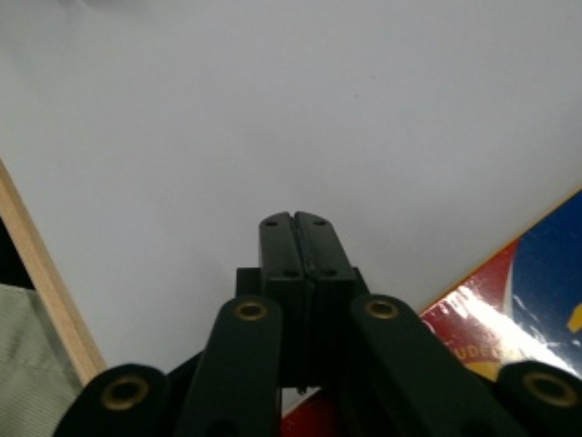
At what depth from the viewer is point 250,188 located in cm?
16.3

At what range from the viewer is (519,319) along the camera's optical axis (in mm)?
126

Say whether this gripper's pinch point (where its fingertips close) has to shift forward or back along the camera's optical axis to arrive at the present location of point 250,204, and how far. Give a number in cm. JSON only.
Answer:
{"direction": "forward", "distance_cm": 4.8}

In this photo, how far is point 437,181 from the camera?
165 millimetres

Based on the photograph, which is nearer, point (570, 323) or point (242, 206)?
point (570, 323)

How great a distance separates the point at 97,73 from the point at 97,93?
0.013m

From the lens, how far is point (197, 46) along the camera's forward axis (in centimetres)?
19.4

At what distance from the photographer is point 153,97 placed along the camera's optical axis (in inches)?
7.13

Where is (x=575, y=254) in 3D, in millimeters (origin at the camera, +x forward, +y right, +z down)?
(143, 97, 12)

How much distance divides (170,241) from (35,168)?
0.073m

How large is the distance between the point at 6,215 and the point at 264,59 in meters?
0.135

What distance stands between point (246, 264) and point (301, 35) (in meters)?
0.120

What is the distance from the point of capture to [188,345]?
0.139 meters

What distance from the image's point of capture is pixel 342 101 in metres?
0.181

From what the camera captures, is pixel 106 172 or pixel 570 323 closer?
pixel 570 323

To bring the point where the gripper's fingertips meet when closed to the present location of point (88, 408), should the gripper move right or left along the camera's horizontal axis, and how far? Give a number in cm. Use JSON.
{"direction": "left", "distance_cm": 2.7}

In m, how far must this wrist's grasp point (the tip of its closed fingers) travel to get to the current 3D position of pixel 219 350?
0.055

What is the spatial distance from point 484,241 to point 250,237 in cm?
8.9

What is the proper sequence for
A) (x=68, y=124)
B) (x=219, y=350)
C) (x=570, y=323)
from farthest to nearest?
(x=68, y=124) > (x=570, y=323) > (x=219, y=350)

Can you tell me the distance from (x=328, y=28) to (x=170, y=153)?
10.2 centimetres

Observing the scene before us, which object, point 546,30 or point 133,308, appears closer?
point 133,308

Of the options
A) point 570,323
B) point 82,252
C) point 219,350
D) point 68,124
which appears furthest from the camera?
point 68,124

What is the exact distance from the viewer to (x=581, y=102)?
0.181 m

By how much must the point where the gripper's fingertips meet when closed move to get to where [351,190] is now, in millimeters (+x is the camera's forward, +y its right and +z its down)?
(51, 25, -18)

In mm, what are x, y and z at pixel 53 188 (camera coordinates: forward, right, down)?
(161, -102, -13)

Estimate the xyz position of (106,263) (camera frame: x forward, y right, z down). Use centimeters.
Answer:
(14.9, -7.2, 1.7)

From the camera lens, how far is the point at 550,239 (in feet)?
0.497
